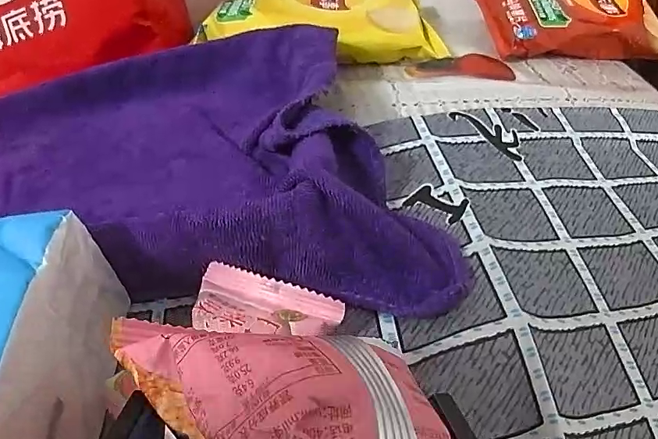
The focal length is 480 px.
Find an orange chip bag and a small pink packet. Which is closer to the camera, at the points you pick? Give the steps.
Orange chip bag: pixel (572, 12), depth ≈ 30.6 cm
Small pink packet: pixel (272, 305), depth ≈ 15.8 cm
Compare the depths: 15.8 < 30.6
Closer to the camera: small pink packet
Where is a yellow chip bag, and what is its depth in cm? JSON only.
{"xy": [330, 16], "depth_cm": 31.6}
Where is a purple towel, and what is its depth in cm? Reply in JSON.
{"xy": [158, 168], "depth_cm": 25.1}
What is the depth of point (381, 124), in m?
0.246
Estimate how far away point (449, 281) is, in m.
0.163
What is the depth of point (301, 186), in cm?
16.1
